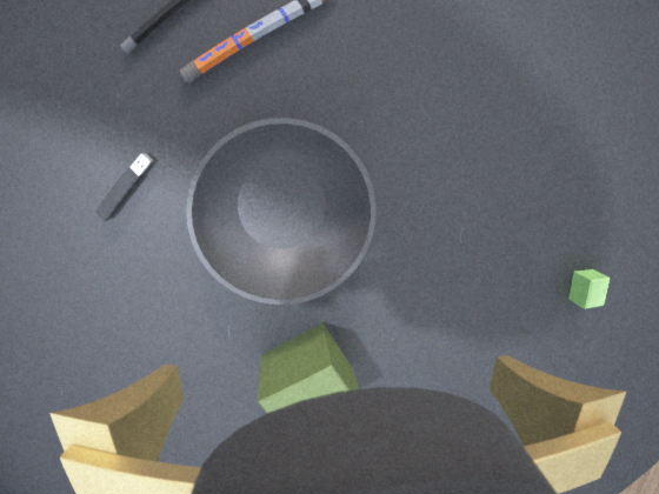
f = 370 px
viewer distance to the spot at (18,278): 217 millimetres
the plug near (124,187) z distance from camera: 203 millimetres
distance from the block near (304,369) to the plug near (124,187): 155 millimetres
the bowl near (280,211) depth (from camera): 225 millimetres
